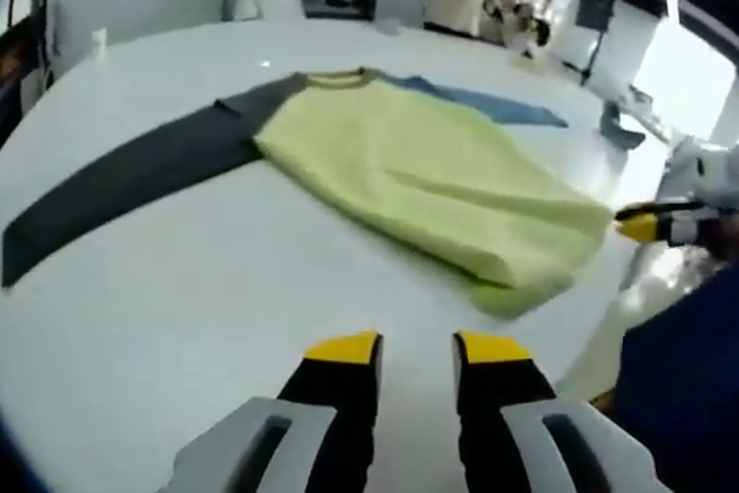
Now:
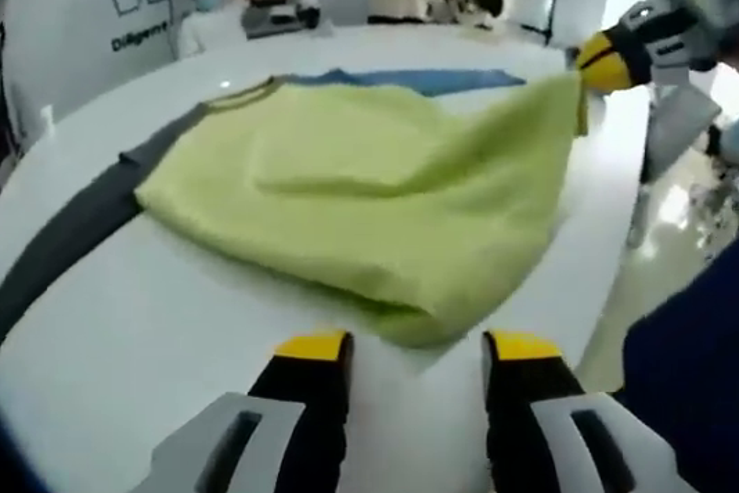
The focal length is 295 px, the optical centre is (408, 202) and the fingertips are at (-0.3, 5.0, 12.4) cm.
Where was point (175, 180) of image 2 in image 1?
[294, 139]
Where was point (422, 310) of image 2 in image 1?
[510, 287]
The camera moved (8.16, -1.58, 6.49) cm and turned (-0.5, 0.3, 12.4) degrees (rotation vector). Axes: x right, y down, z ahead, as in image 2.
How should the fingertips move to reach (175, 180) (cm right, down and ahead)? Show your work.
Match in image 1: (294, 139)
Lens distortion: too large to triangulate
Estimated depth ~ 18.7 cm
Right of the camera ~ -19.4 cm
Down from the camera ~ -1.8 cm
Offset = (right, down, depth) - fingertips = (-19.4, -1.8, 18.7) - (-0.3, 5.0, 12.4) = (-19.1, -6.8, 6.3) cm
If I closed now, would that point be between the fingertips? no
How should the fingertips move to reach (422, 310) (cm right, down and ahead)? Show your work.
Match in image 1: (510, 287)
Lens distortion: too large to triangulate
Estimated depth ~ 13.0 cm
Right of the camera ~ 0.7 cm
Down from the camera ~ 5.0 cm
Offset = (right, down, depth) - fingertips = (0.7, 5.0, 13.0) - (-0.3, 5.0, 12.4) = (1.0, 0.0, 0.6) cm
If I closed now, would that point be between the fingertips? maybe
